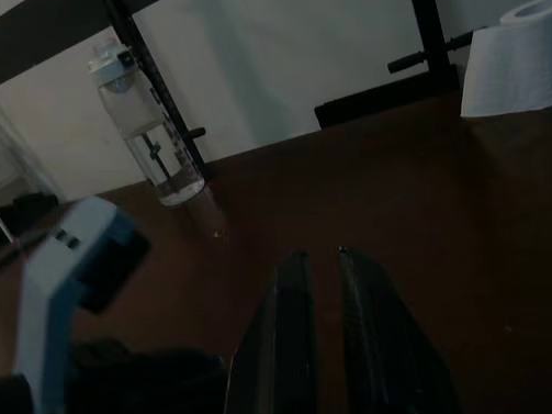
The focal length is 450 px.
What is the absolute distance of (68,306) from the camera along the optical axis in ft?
0.63

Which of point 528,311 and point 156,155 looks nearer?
point 528,311

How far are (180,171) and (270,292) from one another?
0.57 m

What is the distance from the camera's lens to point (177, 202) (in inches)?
25.01

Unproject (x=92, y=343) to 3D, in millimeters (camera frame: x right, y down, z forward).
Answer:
(-94, 70, 227)

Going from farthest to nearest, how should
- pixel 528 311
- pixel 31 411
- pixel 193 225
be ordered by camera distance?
1. pixel 193 225
2. pixel 528 311
3. pixel 31 411

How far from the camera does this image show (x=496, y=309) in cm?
25.5

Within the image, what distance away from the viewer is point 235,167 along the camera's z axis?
686 millimetres

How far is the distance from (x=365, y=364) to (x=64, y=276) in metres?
0.16

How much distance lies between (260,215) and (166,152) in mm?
200

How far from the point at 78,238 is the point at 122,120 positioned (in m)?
0.43

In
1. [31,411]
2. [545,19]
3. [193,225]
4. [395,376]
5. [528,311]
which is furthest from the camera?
[193,225]

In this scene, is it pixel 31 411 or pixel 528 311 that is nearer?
pixel 31 411

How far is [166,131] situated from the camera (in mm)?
622

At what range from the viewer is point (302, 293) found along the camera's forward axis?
8.4 centimetres

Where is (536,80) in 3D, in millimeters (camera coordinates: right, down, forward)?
(250, -121, 425)

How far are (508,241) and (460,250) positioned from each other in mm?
31

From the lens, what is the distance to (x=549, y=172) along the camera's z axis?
34.7cm

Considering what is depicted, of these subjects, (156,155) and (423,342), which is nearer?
(423,342)

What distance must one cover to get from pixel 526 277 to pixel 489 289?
2.2 cm

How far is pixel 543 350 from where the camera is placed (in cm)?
22.1

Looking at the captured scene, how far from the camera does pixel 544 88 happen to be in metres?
0.42

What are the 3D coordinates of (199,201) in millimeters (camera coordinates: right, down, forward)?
(-108, -8, 622)
